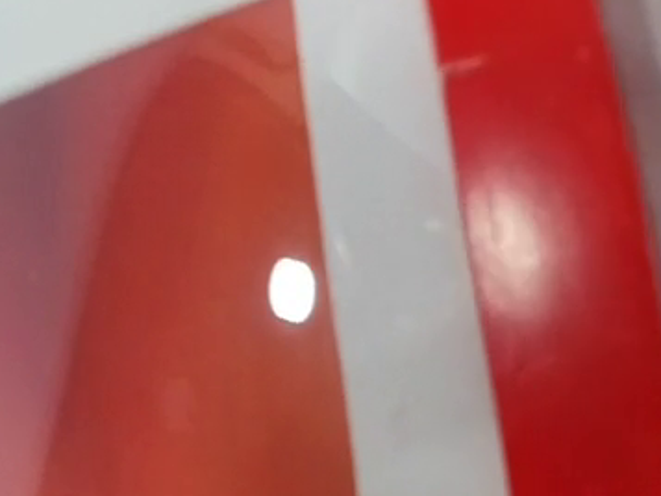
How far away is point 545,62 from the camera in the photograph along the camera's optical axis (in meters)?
0.124

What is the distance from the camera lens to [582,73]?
0.399 feet

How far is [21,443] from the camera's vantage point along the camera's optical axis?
16.8cm

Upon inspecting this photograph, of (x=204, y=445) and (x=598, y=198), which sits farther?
(x=204, y=445)

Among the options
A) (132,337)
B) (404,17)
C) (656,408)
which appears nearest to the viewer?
(656,408)

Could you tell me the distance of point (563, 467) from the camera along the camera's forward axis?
11.9 centimetres

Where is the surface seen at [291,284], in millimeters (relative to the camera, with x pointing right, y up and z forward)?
(-6, -6, 146)

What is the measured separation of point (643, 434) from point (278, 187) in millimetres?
67

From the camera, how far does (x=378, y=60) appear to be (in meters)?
0.141

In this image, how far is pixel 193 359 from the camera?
152 millimetres

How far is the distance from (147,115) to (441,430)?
0.075m

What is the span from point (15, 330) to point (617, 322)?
111 millimetres

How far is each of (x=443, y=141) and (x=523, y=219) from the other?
0.017 m

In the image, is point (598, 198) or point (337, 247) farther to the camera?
point (337, 247)

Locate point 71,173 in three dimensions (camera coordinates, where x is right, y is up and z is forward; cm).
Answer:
(-4.8, 1.4, 17.0)

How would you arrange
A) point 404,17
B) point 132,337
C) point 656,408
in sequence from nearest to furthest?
point 656,408 < point 404,17 < point 132,337

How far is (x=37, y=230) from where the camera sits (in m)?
0.173

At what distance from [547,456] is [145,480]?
0.069 m

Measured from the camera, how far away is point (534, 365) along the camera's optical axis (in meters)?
0.122

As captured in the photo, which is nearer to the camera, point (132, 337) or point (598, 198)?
point (598, 198)

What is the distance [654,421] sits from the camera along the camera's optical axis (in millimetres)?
112

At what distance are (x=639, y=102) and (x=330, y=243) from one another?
0.165 feet

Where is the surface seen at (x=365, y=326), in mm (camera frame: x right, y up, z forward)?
(5, -12, 138)
